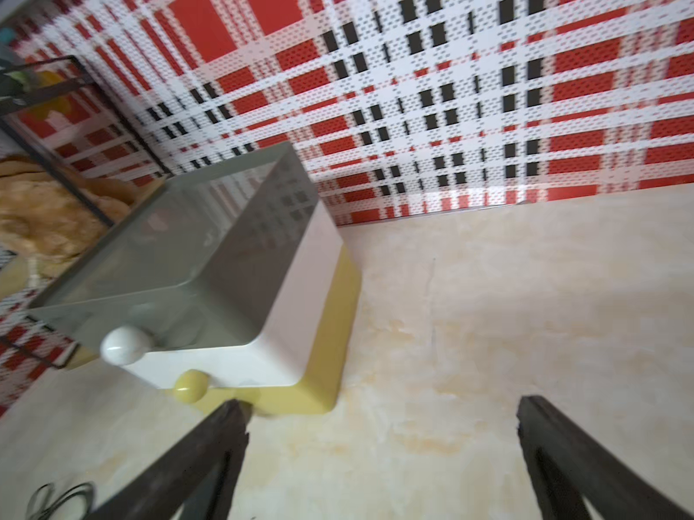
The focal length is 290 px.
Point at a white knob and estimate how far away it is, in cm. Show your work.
Location: (126, 343)
Endpoints: (112, 330), (136, 360)
Apparent size = √((136 − 112)² + (360 − 330)²) = 38 px
Actual size ≈ 2.8 cm
Distance = focal length × actual size / apparent size = 290 × 2.8 / 38 = 21.4 cm
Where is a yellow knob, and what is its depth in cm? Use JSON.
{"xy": [193, 381], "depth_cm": 27.2}
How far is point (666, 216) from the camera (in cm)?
36.0
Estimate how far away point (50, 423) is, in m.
0.466
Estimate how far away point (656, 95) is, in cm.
35.6
